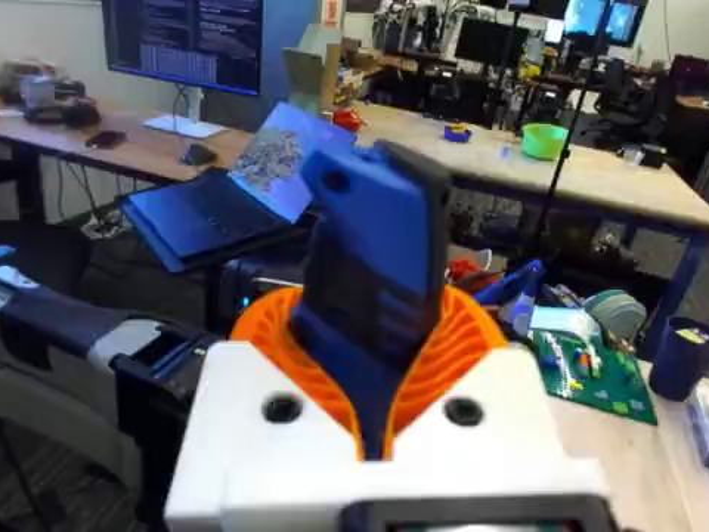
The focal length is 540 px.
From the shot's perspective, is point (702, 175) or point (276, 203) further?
point (702, 175)

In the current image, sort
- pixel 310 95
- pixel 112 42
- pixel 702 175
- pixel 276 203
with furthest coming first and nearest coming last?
pixel 702 175, pixel 310 95, pixel 112 42, pixel 276 203

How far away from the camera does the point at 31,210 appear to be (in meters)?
2.197

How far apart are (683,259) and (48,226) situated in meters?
2.336

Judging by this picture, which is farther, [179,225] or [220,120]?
[220,120]

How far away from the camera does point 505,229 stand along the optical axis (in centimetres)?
317.1

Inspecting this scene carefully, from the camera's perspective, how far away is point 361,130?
2.425 metres

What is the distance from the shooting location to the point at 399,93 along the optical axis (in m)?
4.040

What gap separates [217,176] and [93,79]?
5.691 ft

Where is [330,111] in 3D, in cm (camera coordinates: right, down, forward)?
(-10.8, -68.8, 239.8)

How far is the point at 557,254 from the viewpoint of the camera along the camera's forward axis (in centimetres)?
234.2

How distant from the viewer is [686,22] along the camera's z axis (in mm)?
5516

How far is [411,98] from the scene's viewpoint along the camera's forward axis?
3.894m

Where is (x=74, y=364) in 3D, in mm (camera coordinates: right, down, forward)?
(-203, 71, 394)

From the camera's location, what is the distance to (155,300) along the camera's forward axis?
245.6cm

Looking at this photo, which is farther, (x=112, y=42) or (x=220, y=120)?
(x=220, y=120)

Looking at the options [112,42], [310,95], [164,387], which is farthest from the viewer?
[310,95]

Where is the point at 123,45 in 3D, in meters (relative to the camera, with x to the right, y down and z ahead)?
(-0.813, -0.779, 1.893)

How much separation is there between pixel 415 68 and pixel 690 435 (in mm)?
3593

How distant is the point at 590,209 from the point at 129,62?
1782mm

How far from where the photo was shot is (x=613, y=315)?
1.072 m

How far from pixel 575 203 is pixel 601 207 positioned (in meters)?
0.097

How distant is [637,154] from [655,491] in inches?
92.35
